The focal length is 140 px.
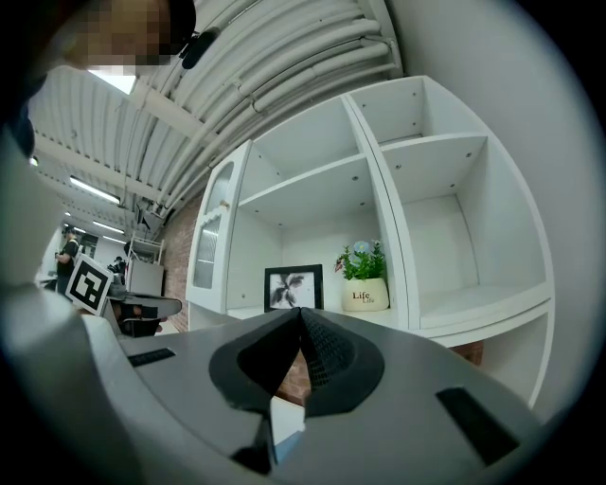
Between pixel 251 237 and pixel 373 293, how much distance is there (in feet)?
1.315

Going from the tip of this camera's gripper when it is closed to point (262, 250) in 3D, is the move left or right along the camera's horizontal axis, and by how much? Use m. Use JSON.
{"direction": "left", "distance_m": 0.137}

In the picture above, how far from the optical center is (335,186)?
13.62 inches

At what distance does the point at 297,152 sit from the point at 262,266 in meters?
0.506

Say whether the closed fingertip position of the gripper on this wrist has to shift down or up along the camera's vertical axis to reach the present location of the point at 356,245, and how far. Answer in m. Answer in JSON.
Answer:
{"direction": "up", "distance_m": 0.037}

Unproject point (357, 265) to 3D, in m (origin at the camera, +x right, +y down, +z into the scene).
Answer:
(0.133, 0.064, 0.330)

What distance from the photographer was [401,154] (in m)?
0.232

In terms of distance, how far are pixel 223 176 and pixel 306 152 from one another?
0.378 meters

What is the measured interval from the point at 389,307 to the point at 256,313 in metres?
0.336

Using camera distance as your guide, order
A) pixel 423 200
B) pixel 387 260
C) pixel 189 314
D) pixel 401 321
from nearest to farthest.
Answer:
pixel 401 321
pixel 387 260
pixel 423 200
pixel 189 314

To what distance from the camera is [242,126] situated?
967mm

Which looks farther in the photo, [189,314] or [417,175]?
[189,314]

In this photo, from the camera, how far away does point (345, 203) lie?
0.422 m

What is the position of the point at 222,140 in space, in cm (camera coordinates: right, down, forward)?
(-72.1, -89.5, 104.6)

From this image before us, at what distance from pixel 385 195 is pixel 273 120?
1.217 metres

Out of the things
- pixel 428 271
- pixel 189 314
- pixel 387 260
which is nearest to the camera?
pixel 387 260

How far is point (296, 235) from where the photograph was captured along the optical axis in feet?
1.921

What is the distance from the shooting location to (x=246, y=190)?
1.558ft

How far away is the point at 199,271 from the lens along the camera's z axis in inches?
17.88

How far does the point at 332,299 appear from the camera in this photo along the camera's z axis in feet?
1.462

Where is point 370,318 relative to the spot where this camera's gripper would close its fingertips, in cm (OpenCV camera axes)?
(14.5, 10.8, 14.4)

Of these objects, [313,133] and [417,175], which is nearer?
[417,175]

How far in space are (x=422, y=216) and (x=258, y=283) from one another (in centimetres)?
58.0

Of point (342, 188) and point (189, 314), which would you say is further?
point (189, 314)

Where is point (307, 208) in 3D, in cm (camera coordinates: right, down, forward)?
(1.5, -9.8, 45.5)

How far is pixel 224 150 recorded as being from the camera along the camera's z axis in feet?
3.957

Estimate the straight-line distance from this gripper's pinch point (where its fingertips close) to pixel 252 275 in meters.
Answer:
0.377
